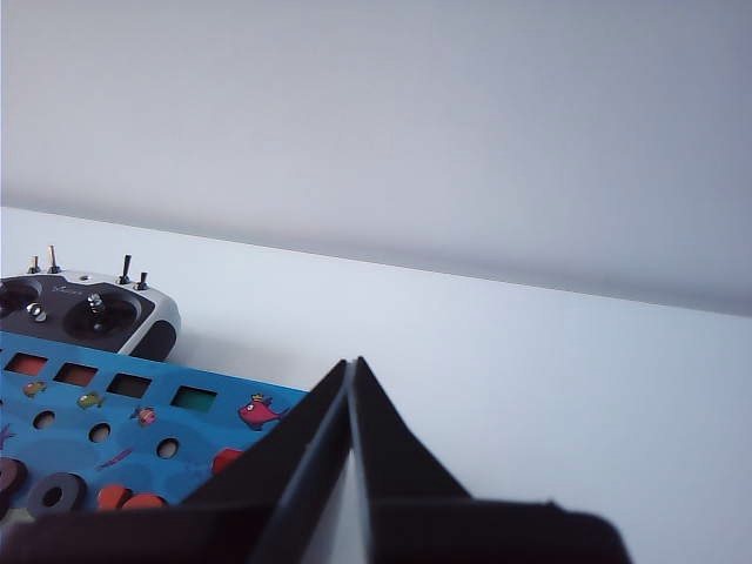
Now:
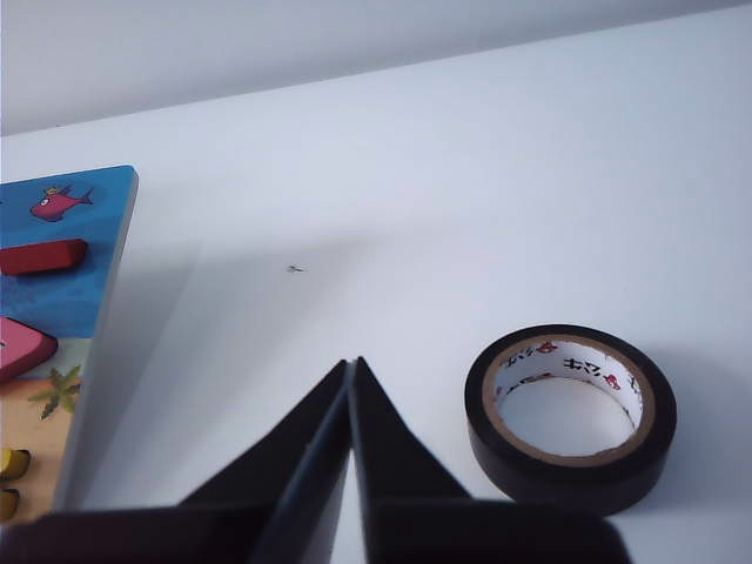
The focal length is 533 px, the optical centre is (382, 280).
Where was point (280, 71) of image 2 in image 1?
[424, 254]
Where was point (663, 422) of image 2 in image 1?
out of view
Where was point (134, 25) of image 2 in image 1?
[321, 190]
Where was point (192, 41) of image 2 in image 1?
[362, 214]
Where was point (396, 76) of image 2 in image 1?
[524, 299]
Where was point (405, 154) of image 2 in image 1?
[523, 405]
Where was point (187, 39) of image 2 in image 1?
[359, 211]
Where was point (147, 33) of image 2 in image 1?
[329, 198]
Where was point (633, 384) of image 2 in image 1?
out of view
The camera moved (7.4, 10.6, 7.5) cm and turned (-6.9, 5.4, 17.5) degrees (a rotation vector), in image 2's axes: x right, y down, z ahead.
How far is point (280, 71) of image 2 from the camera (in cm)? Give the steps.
Same point in image 1: (424, 254)
Lens distortion: small
Without the rotation = (424, 254) rotated by (6.9, -5.4, -17.5) degrees = (355, 186)
Parallax in y = 186 - 71 = 115 px
Pixels from centre = 186 - 280 = -94 px
Depth = (focal length * move down - pixels from centre * move ahead) / parallax = (533 * 10.6 - (-94) * 7.5) / 115 = (5649.8 - (-705)) / 115 = 6354.8 / 115 = 55.3 cm
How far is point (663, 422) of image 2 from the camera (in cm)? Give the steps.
Same point in image 1: out of view, so can't triangulate
Depth ~ 16.1 cm
